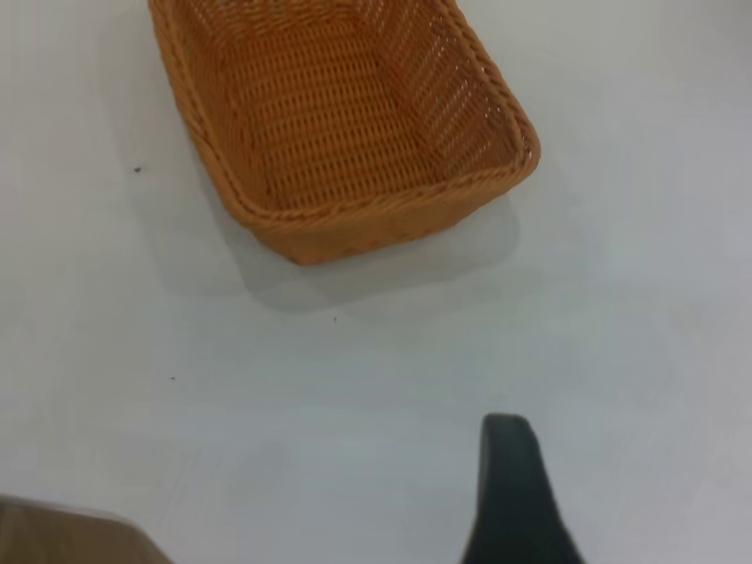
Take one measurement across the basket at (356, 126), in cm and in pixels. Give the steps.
Physical size: about 20.0 cm
Edge pixels: (196, 141), (494, 65)
Size in the image = sqrt((494 - 196)^2 + (141 - 65)^2) = 308 px
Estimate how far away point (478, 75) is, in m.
0.47
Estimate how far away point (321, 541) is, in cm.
39.7
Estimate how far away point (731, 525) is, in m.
0.41
